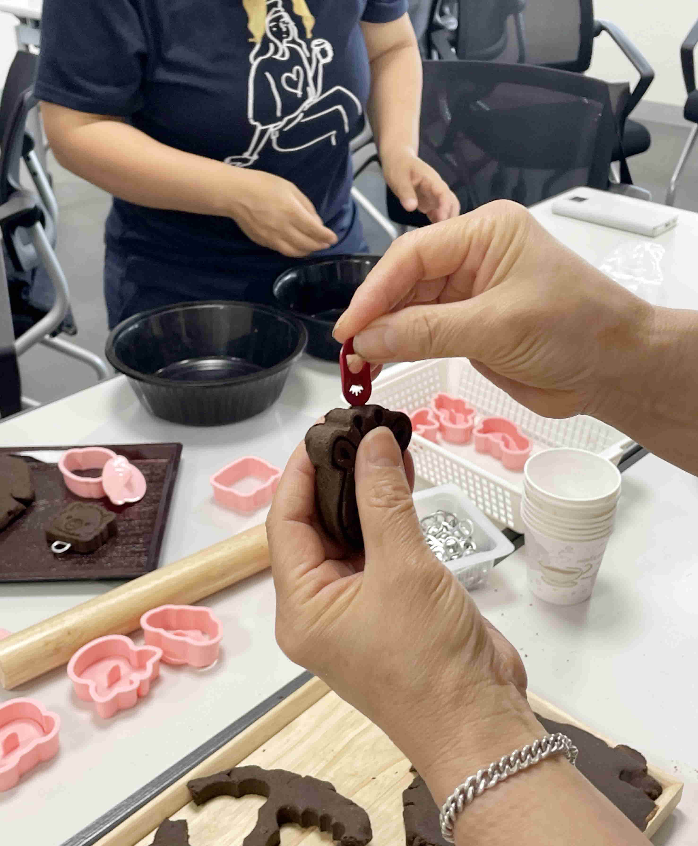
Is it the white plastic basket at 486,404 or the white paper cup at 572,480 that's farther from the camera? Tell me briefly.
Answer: The white plastic basket, I'd say.
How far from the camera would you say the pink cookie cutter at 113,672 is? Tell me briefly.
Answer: Roughly 816 mm.
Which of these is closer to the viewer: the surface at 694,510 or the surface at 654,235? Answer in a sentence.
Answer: It looks like the surface at 694,510 is nearer.
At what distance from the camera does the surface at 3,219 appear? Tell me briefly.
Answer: 1337 mm from the camera.
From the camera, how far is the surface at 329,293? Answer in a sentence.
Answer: The depth is 1221 mm.
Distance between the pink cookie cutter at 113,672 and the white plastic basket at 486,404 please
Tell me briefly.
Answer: Estimated: 430 mm.
